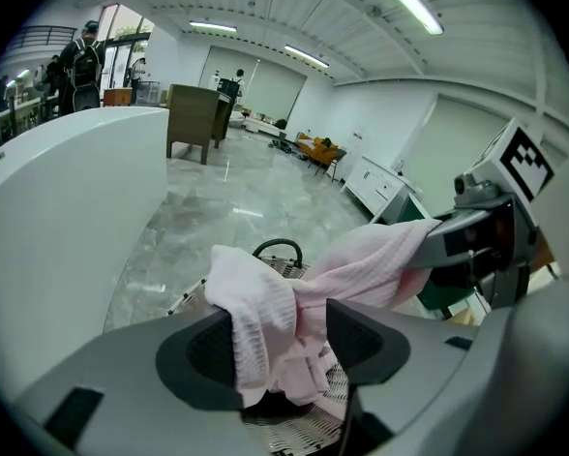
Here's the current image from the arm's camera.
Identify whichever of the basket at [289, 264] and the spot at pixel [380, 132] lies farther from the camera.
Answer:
The spot at pixel [380, 132].
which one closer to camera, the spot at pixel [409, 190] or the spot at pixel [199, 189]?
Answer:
The spot at pixel [199, 189].
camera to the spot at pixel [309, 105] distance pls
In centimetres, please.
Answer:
416cm.
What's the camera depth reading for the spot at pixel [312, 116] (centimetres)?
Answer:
441cm.
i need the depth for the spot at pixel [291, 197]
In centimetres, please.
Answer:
155cm.
